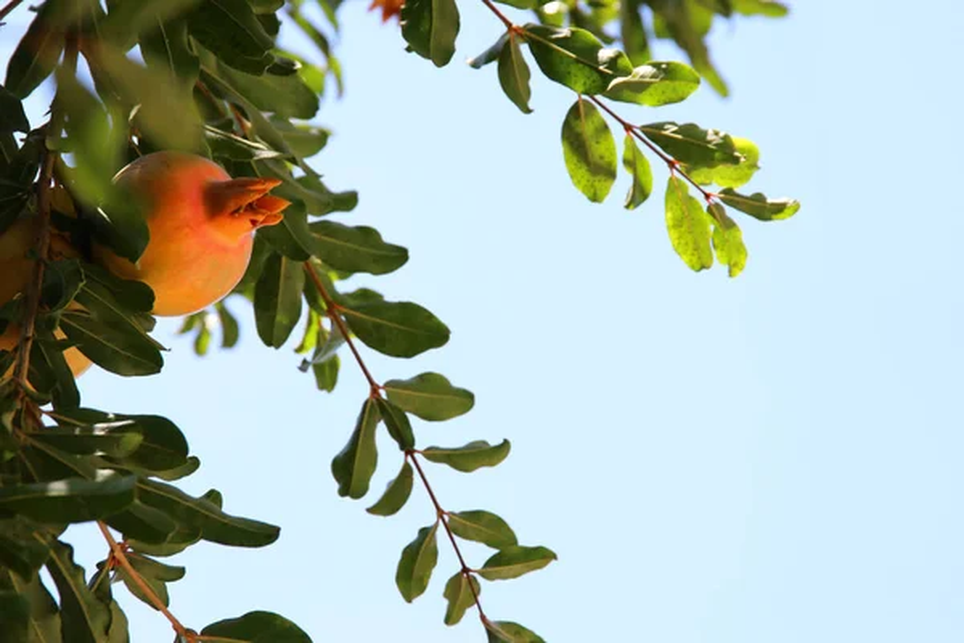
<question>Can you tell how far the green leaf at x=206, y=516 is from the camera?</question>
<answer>82.6cm</answer>
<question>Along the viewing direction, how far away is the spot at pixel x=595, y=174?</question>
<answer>106.3cm</answer>
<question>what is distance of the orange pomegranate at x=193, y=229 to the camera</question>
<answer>86.2cm</answer>
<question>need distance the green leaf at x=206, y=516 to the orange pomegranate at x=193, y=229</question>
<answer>12.6cm</answer>
